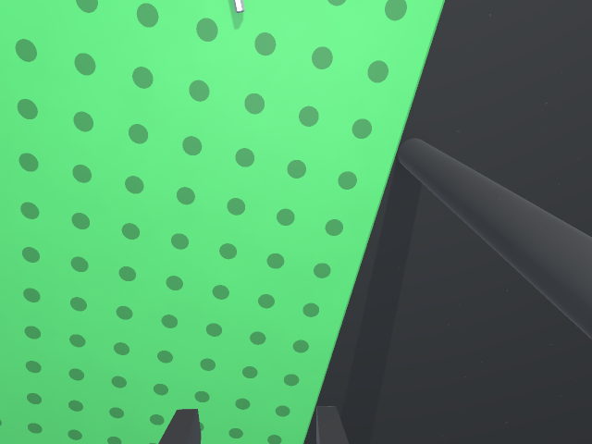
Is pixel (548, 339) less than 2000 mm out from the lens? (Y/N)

Y

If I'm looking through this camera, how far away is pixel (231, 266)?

371 mm

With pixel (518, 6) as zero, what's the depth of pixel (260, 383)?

-607 mm

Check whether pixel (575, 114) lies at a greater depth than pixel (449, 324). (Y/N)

N

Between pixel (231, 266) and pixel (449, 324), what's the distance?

1225 mm

